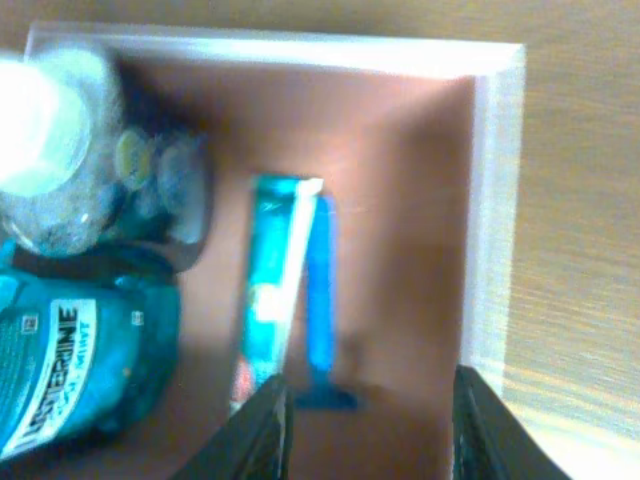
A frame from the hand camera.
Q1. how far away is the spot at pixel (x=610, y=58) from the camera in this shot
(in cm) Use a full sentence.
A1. Measured from the camera, the spot at pixel (x=610, y=58) is 23.4 centimeters away.

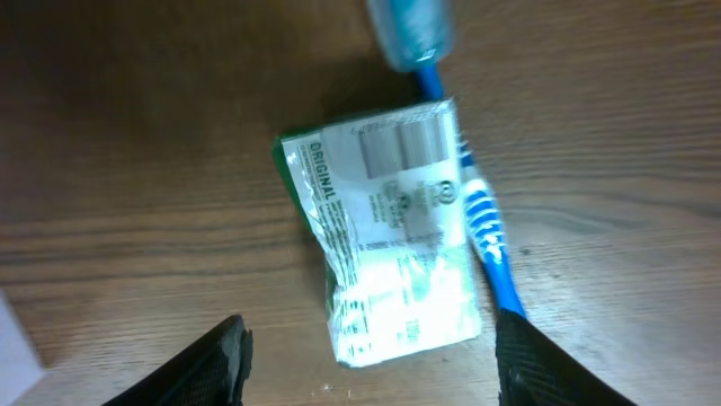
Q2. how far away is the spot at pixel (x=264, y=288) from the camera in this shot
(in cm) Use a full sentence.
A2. Measured from the camera, the spot at pixel (x=264, y=288) is 15.4 centimeters away.

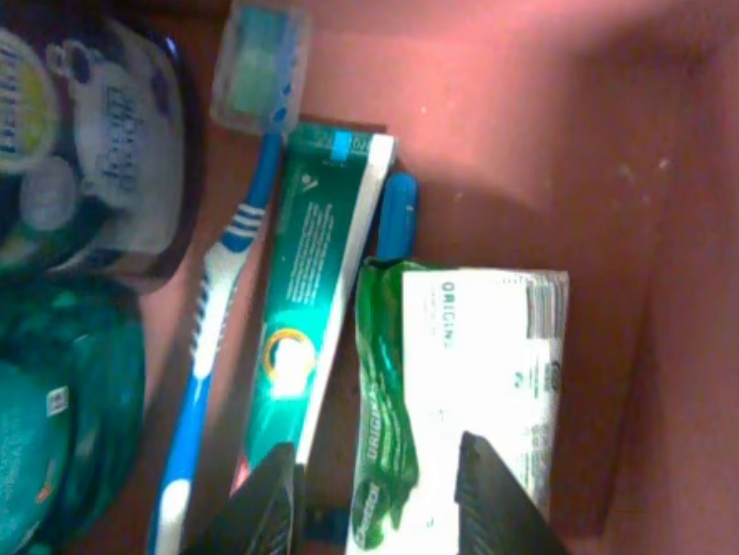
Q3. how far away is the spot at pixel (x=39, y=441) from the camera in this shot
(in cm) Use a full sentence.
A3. Measured from the camera, the spot at pixel (x=39, y=441) is 13.0 centimeters away.

